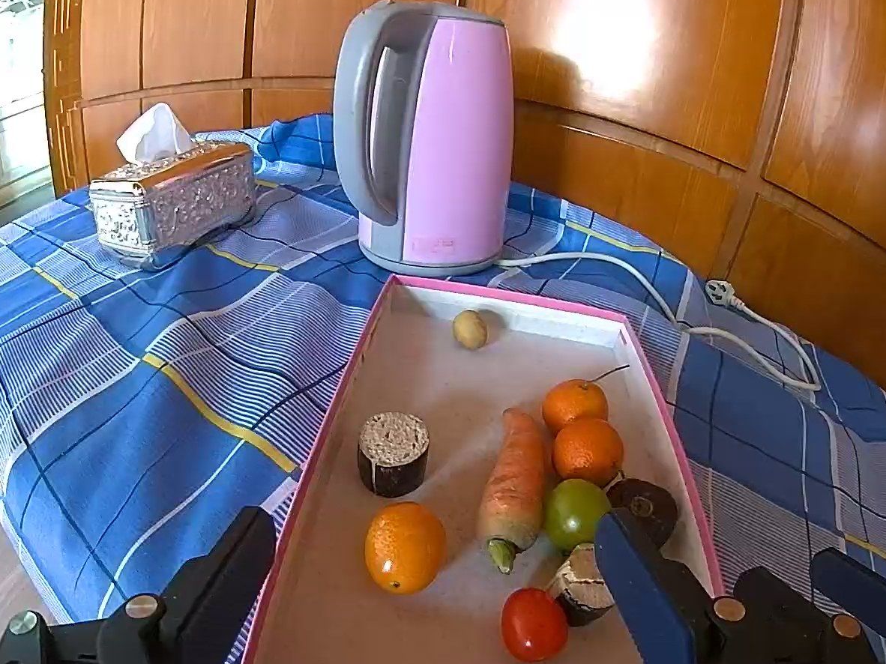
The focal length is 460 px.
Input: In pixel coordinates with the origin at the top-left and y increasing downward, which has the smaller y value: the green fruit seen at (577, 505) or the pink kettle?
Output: the pink kettle
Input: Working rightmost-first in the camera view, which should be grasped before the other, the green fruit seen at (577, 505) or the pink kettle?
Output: the green fruit
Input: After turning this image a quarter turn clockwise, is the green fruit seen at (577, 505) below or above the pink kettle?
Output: below
